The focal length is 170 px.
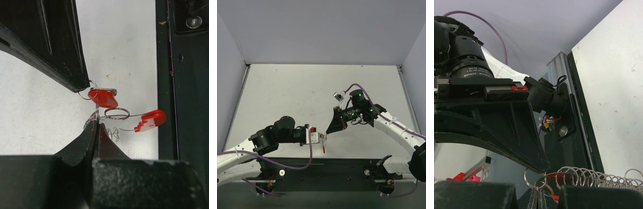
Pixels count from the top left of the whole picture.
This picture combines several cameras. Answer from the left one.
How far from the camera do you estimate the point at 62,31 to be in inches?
5.25

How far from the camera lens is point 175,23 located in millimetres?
369

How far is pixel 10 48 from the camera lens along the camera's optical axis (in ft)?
0.45

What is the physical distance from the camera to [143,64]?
0.37 meters

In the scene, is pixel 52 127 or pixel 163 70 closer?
pixel 163 70

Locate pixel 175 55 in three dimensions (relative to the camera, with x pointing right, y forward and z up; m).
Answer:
(0.148, 0.356, 0.102)

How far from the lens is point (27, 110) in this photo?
0.43 metres

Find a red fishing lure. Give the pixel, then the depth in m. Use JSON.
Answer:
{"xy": [103, 97], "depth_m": 0.158}

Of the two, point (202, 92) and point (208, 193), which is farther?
point (202, 92)

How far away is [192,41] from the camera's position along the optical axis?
0.35 metres

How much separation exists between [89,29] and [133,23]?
0.370 feet

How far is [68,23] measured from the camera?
0.13m

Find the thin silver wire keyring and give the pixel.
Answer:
(117, 113)

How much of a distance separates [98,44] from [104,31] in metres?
0.04

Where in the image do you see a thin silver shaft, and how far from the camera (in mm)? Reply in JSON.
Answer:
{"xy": [136, 115], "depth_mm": 342}

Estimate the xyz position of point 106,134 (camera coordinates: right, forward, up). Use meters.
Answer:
(0.001, 0.112, -0.020)

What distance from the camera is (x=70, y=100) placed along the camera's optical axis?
1.315ft

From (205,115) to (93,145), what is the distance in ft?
0.93

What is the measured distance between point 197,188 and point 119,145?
1.031 ft

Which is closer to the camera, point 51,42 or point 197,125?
point 51,42
